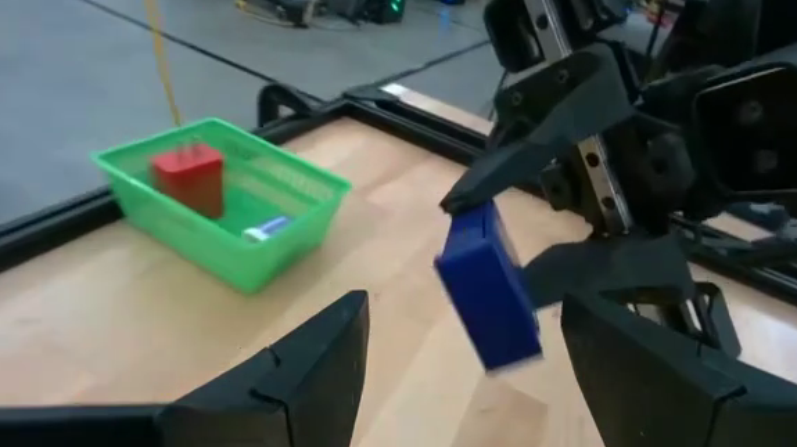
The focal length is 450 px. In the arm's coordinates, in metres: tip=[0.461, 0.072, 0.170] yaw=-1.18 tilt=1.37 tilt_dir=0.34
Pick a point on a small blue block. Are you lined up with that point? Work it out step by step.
Small blue block: at (478, 269)
Spot straight below the gripper: (462, 308)
Offset right in the picture ≈ 0.003 m
Offset up in the picture ≈ 0.006 m
Picture right, in the arm's axes = (cos(yaw), sin(yaw)) = (cos(-1.18), sin(-1.18)) = (0.381, -0.925)
Picture up, in the arm's axes = (-sin(yaw), cos(yaw)) = (0.925, 0.381)
Move = offset right × picture right + offset up × picture up = 0.003 × (0.381, -0.925) + 0.006 × (0.925, 0.381) = (0.007, 0.000) m
Target = tip + move = (0.461, 0.072) + (0.007, 0.000) = (0.468, 0.072) m
Length of the move = √(0.007² + 0.000²) = 0.007 m
Lined up (within 0.02 m)? 0.007 < 0.02, so yes
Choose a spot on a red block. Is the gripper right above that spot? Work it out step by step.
Red block: at (189, 166)
Spot straight below the gripper: (462, 308)
Offset right in the picture ≈ -0.163 m
Offset up in the picture ≈ 0.220 m
Picture right, in the arm's axes = (cos(yaw), sin(yaw)) = (cos(-1.18), sin(-1.18)) = (0.381, -0.925)
Picture up, in the arm's axes = (-sin(yaw), cos(yaw)) = (0.925, 0.381)
Move = offset right × picture right + offset up × picture up = -0.163 × (0.381, -0.925) + 0.220 × (0.925, 0.381) = (0.141, 0.235) m
Target = tip + move = (0.461, 0.072) + (0.141, 0.235) = (0.602, 0.307) m
Length of the move = √(0.141² + 0.235²) = 0.274 m
Lined up (within 0.02 m)? 0.274 ≥ 0.02, so no
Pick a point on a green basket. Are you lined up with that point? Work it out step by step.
Green basket: at (277, 186)
Spot straight below the gripper: (462, 308)
Offset right in the picture ≈ -0.107 m
Offset up in the picture ≈ 0.263 m
Picture right, in the arm's axes = (cos(yaw), sin(yaw)) = (cos(-1.18), sin(-1.18)) = (0.381, -0.925)
Picture up, in the arm's axes = (-sin(yaw), cos(yaw)) = (0.925, 0.381)
Move = offset right × picture right + offset up × picture up = -0.107 × (0.381, -0.925) + 0.263 × (0.925, 0.381) = (0.203, 0.199) m
Target = tip + move = (0.461, 0.072) + (0.203, 0.199) = (0.664, 0.271) m
Length of the move = √(0.203² + 0.199²) = 0.284 m
Lined up (within 0.02 m)? 0.284 ≥ 0.02, so no
